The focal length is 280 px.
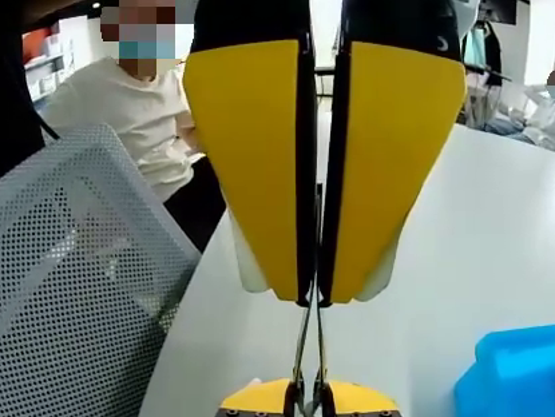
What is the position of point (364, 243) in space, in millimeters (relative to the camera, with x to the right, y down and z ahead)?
(14, 6, 45)

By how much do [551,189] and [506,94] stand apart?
317.0 cm

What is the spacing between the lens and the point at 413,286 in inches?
7.84

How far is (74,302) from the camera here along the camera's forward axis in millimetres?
153

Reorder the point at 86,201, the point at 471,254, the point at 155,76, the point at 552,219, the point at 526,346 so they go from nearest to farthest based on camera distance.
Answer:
the point at 526,346
the point at 86,201
the point at 471,254
the point at 552,219
the point at 155,76

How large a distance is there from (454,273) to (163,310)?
9.98 inches

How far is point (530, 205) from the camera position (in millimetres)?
287

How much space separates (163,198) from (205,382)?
2.096 ft

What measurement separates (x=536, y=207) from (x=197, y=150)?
39.43 inches

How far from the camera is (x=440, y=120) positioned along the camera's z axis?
0.038m

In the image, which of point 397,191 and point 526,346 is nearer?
point 397,191

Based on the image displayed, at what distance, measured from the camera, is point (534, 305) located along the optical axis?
6.24 inches

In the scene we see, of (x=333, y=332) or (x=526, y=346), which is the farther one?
(x=333, y=332)

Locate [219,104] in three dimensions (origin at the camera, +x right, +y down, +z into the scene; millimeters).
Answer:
(-10, -17, 43)

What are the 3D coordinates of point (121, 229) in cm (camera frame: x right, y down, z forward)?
(-12.6, 1.2, 20.3)

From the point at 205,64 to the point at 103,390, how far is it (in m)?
0.211

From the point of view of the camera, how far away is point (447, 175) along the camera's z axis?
14.04 inches

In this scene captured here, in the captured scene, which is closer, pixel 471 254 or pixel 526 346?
pixel 526 346

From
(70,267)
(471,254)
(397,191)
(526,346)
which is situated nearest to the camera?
(397,191)

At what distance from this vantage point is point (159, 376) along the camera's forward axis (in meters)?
0.155

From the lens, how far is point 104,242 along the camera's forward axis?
189 millimetres

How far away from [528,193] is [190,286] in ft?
1.582

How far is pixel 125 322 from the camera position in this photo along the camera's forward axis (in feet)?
0.597
